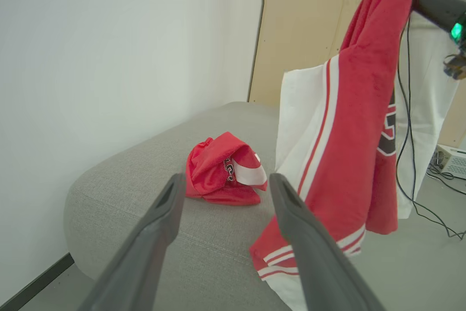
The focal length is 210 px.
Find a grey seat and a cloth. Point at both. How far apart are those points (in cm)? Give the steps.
Grey seat: at (210, 281), depth ≈ 31.9 cm
Cloth: at (225, 172), depth ≈ 36.6 cm
Gap across the image ≈ 16.3 cm
Depth gap = 36.6 - 31.9 = 4.7 cm
Straight-line distance = sqrt(gap across the image^2 + depth gap^2) = sqrt(16.3^2 + 4.7^2) = 17.0 cm
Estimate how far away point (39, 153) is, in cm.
43.7
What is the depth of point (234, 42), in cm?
128.4
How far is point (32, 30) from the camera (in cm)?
36.4
